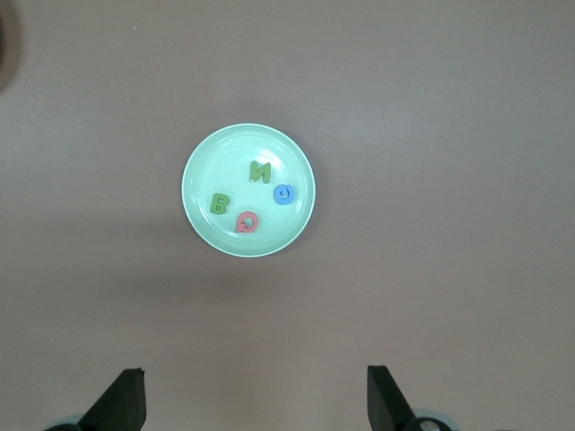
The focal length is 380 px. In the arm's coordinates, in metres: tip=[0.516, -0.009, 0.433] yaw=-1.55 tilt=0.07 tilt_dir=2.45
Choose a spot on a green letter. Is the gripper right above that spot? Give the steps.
Green letter: at (257, 171)
Going straight down, the gripper lands at: (283, 228)
Gap right in the picture ≈ -0.037 m
Gap up in the picture ≈ 0.088 m
Picture right, in the arm's axes = (cos(yaw), sin(yaw)) = (cos(-1.55), sin(-1.55)) = (0.021, -1.000)
Picture up, in the arm's axes = (-sin(yaw), cos(yaw)) = (1.000, 0.021)
Move = gap right × picture right + gap up × picture up = -0.037 × (0.021, -1.000) + 0.088 × (1.000, 0.021) = (0.087, 0.039) m
Goal = tip + move = (0.516, -0.009) + (0.087, 0.039) = (0.603, 0.030) m
Length of the move = √(0.087² + 0.039²) = 0.095 m
Lined up (within 0.02 m)? 0.095 ≥ 0.02, so no
